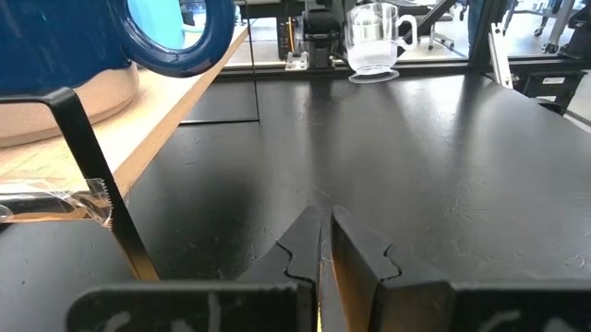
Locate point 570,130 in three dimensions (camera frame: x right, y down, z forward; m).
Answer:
(0.391, -0.055, 0.424)

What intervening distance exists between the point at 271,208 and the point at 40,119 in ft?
0.697

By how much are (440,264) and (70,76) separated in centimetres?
27.0

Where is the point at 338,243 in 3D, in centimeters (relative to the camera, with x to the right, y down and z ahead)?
(1.2, 2.2, 8.9)

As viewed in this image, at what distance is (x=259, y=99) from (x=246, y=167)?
0.831 ft

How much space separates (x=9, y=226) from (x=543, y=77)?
3.290 ft

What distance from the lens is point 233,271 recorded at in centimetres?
24.5

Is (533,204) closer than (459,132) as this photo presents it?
Yes

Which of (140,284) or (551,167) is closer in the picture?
(140,284)

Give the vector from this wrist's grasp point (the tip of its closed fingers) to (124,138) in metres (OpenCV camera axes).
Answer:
(-0.088, -0.033, 0.024)

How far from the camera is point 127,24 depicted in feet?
0.480

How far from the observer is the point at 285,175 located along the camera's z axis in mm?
362

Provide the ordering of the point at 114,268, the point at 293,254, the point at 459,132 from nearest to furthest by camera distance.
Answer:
the point at 293,254, the point at 114,268, the point at 459,132

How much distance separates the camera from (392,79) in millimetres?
661

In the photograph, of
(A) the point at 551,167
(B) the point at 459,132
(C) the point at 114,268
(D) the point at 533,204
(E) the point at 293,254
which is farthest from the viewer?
(B) the point at 459,132

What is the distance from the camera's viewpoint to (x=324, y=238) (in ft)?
0.891

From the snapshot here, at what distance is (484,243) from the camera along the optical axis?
259 mm

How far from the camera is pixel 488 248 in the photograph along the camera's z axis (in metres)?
0.253

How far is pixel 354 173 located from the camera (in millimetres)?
359

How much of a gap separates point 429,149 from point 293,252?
37.6 centimetres

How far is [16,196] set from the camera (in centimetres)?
9.5

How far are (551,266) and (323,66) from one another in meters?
0.584

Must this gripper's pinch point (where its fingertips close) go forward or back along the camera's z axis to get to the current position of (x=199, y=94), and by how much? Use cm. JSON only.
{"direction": "forward", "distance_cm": 9.8}

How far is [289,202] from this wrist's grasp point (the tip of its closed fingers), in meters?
0.210

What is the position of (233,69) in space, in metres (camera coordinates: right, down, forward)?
(-0.164, -0.253, 0.758)

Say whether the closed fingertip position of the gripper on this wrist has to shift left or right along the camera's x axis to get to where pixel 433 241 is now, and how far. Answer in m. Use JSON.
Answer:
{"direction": "right", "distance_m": 0.110}

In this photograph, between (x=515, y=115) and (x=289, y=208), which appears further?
(x=515, y=115)
